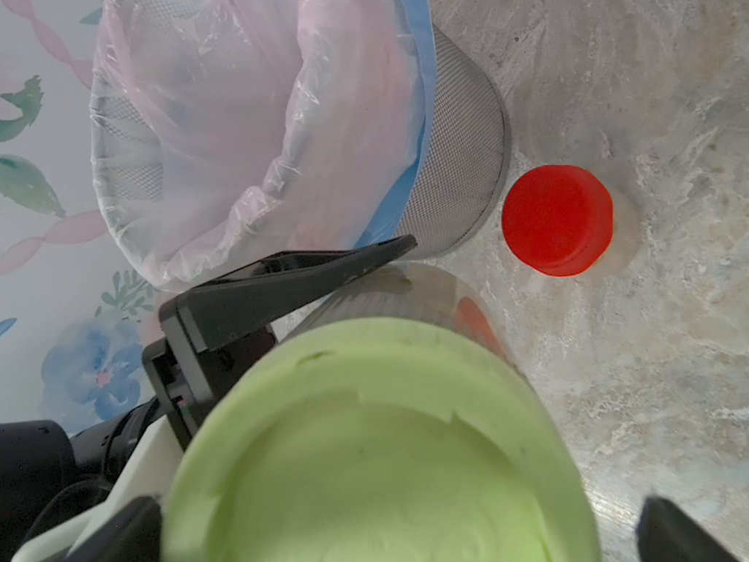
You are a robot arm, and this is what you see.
> Suppose one were moved onto the camera's line of sight to the other, both keeping their distances. Which of the matt green plastic lid @ (382,542) or the red lid @ (557,213) would be blocked?
the red lid
> If the true camera distance of the red lid @ (557,213) were mistakenly recorded as the distance of the matt green plastic lid @ (382,542), would the recorded value for the matt green plastic lid @ (382,542) be too high or too low?
too high
> Which side of the red lid @ (557,213) is the midpoint between the matt green plastic lid @ (382,542) and the red lid @ (557,213), left or right?
left
